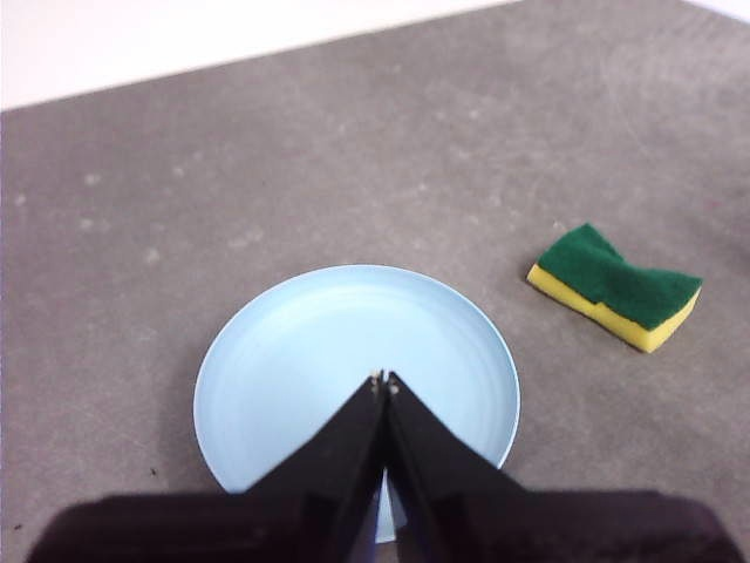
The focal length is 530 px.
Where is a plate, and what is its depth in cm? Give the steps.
Location: (300, 346)
Opposite edges: (195, 388), (510, 357)
Apparent size = sqrt((510 - 195)^2 + (388 - 357)^2) = 317 px
Physical size: about 20.3 cm
Depth = focal length * physical size / apparent size = 530 * 20.3 / 317 = 33.9 cm
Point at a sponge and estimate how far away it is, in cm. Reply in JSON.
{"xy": [641, 304], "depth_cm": 37.4}
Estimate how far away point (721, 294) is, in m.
0.43
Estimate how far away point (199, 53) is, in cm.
69.6
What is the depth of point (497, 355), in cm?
35.9
